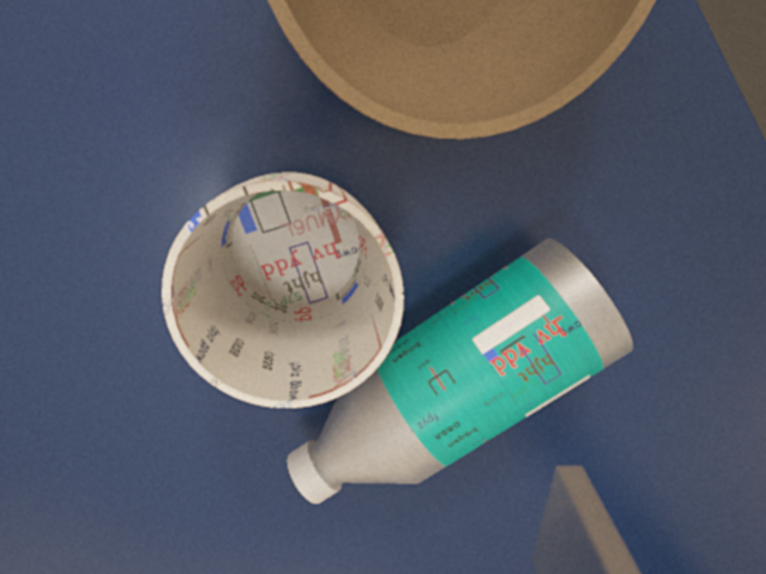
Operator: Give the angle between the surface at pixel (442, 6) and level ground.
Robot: 0 degrees
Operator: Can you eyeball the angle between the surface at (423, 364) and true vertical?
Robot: 35 degrees
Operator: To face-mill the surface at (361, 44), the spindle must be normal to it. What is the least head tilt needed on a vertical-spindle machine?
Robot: 43 degrees
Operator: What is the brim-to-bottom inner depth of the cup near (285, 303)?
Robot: 3.4 in
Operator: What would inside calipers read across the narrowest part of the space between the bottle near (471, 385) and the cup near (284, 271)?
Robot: 1.0 in
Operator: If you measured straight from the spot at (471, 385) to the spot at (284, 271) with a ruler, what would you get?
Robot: 4.3 in
